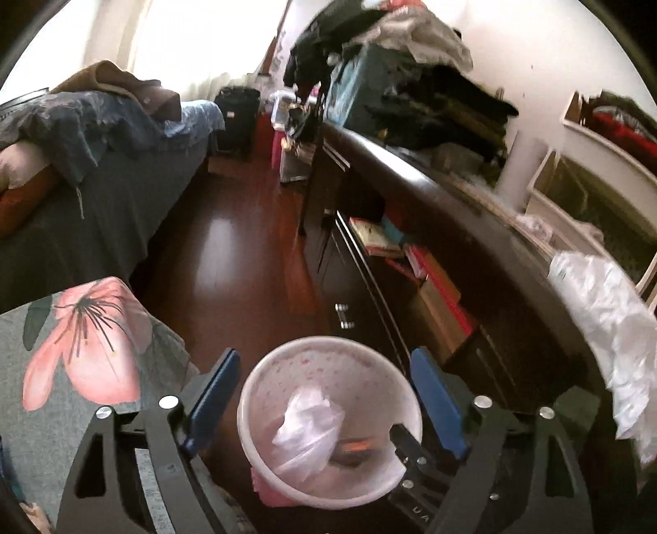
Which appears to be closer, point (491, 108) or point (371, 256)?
point (491, 108)

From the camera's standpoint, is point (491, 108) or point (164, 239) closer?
point (491, 108)

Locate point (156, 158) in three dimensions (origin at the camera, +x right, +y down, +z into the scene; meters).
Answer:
(-0.596, -0.437, 0.663)

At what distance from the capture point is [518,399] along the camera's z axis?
199 mm

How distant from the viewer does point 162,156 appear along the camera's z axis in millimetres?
716

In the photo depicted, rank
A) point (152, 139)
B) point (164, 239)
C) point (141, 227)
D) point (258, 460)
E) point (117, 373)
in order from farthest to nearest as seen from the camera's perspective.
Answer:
1. point (164, 239)
2. point (141, 227)
3. point (152, 139)
4. point (258, 460)
5. point (117, 373)

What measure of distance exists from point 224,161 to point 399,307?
2.251m

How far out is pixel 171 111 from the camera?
1.849 feet

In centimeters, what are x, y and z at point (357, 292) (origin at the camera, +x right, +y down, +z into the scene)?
(8.2, 2.6, 63.3)

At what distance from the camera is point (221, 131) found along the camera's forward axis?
1.939 m

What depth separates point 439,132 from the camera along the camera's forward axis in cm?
38.5

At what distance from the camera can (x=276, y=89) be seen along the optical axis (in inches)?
81.38

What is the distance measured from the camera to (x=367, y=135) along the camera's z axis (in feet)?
2.147

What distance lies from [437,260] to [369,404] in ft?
0.810

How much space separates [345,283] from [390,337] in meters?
0.264

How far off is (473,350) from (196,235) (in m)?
1.267

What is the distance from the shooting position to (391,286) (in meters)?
0.573
